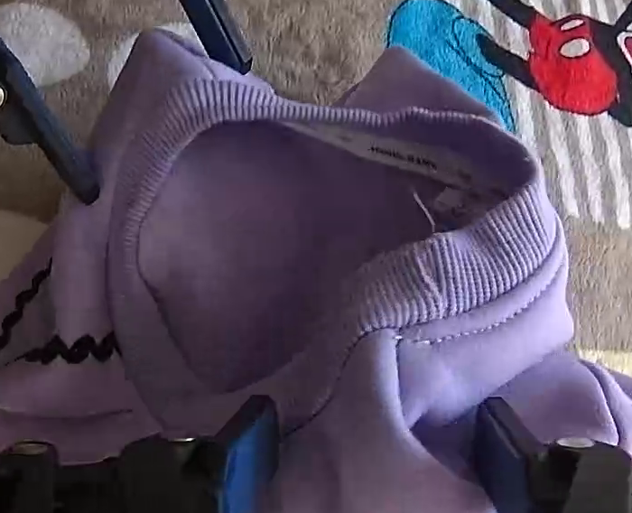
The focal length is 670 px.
The estimated depth of pixel (97,181) from the camera is 19.5 cm.
The camera is separated from pixel (16,51) by 30.9 cm.
Seen from the camera, pixel (422,499) lies at a depth of 11.5 cm.
Pixel (105,504) is at a depth of 8.0 cm.
The distance from the camera to pixel (116,302) comes out to 18.7 cm.
Pixel (220,219) lies at roughly 18.7 cm from the camera.
The range from the camera to pixel (363,486) is 11.9 cm.
